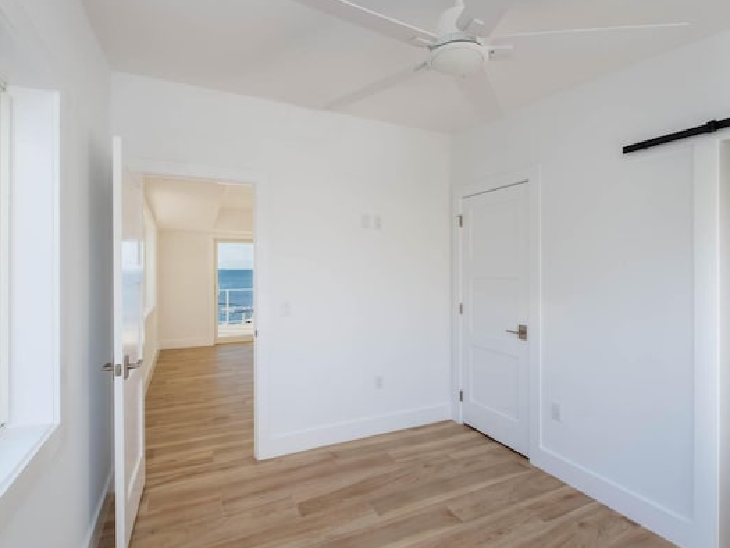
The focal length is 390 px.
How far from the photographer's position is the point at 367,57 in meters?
2.25

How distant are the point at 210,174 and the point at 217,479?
2.08 metres

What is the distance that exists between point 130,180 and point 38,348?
1.12 meters

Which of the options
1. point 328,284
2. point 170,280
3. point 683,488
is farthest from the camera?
point 170,280

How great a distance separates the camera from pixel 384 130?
3.35 m

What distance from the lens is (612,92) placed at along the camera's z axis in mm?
2327

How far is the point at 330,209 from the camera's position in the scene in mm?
3169

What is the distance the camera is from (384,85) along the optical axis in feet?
6.17

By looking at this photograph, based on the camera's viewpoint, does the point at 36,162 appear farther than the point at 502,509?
No

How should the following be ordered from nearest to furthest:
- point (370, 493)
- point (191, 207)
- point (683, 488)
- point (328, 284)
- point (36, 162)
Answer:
point (36, 162) → point (683, 488) → point (370, 493) → point (328, 284) → point (191, 207)

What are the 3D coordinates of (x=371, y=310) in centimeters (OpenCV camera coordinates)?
(6, 31, 335)

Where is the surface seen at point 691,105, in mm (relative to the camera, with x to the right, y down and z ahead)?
(1710, -885, 1978)

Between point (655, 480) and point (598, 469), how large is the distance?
333mm

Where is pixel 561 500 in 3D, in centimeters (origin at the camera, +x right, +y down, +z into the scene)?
(122, 140, 240)

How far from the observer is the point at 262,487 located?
2554 millimetres

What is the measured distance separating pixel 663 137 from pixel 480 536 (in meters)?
2.35

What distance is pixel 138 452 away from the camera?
242 cm

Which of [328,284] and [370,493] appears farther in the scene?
[328,284]

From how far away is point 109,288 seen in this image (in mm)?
2455

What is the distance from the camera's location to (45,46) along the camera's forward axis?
133cm

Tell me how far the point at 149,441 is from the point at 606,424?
11.1 ft

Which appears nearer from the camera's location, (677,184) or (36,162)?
(36,162)

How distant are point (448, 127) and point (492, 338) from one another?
188 centimetres
